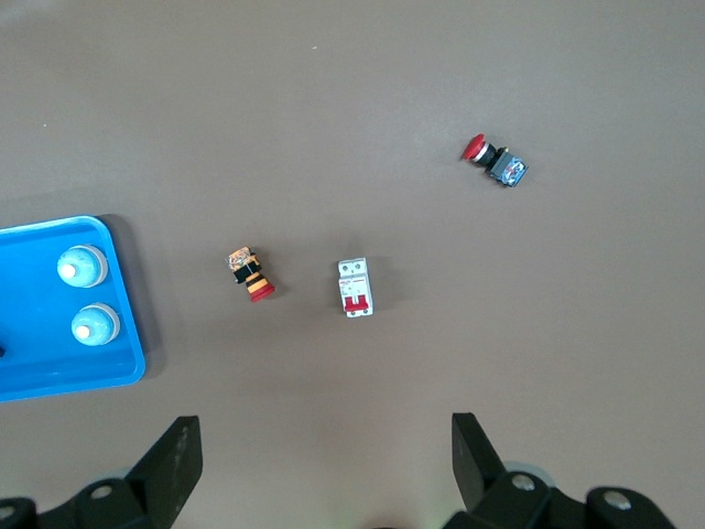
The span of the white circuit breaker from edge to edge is 0.038 metres.
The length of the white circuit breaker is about 0.076 metres.
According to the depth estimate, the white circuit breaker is 0.562 metres from the camera.
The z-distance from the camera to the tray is 0.684 metres.
